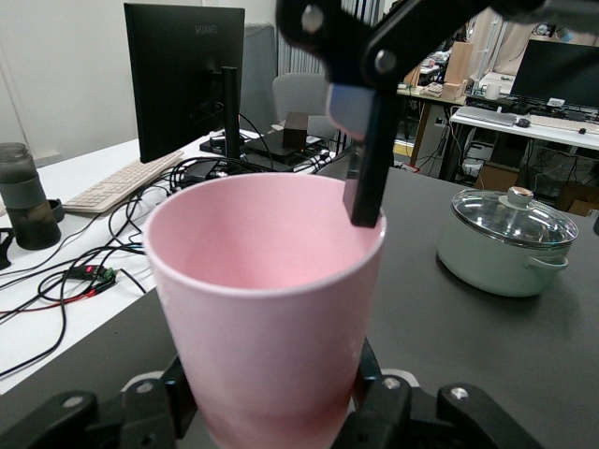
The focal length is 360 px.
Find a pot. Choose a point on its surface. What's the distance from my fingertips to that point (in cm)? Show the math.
Where the fingertips would meet: at (279, 365), depth ≈ 16.4 cm
Pot: at (504, 242), depth ≈ 65.7 cm
Forward = object depth - fingertip depth = 65.7 - 16.4 = 49.3 cm
Right of the fingertips ≈ 37.8 cm
Down from the fingertips ≈ -3.6 cm
Straight-line distance = √(forward² + right² + down²) = √(49.3² + 37.8² + (-3.6)²) = 62.2 cm
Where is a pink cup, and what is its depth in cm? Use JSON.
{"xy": [265, 268], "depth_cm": 15.0}
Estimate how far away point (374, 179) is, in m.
0.108
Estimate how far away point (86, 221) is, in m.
0.865
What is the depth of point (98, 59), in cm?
216.4
